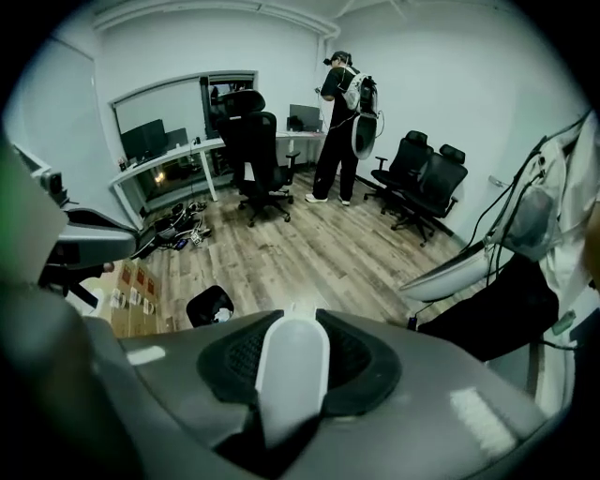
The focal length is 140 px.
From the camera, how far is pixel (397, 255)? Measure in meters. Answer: 1.256 m.
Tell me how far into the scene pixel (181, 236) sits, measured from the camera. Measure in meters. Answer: 1.293 m.
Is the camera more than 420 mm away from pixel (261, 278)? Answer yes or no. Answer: Yes.
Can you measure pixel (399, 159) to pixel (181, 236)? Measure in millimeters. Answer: 2990 mm.
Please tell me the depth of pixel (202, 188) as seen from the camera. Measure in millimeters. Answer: 2096 mm.
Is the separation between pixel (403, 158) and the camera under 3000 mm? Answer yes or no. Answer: Yes.
